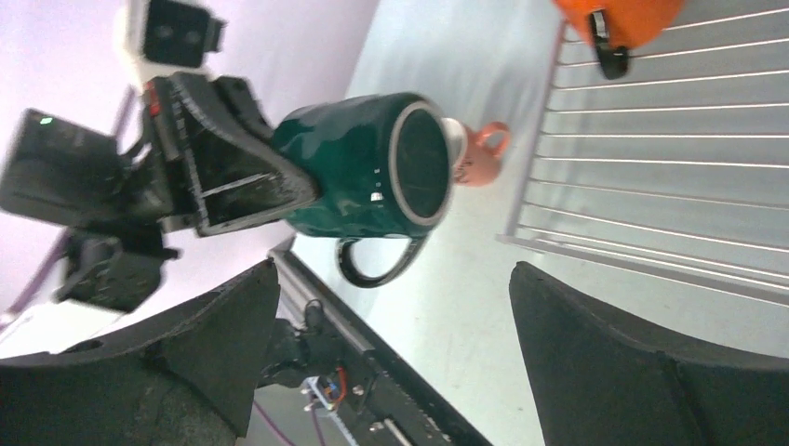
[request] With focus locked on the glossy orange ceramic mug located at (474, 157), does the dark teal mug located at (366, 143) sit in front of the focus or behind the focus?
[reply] In front of the focus.
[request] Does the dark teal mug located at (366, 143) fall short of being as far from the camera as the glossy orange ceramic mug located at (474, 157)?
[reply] Yes.
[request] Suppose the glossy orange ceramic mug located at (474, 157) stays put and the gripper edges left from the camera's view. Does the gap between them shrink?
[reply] No.
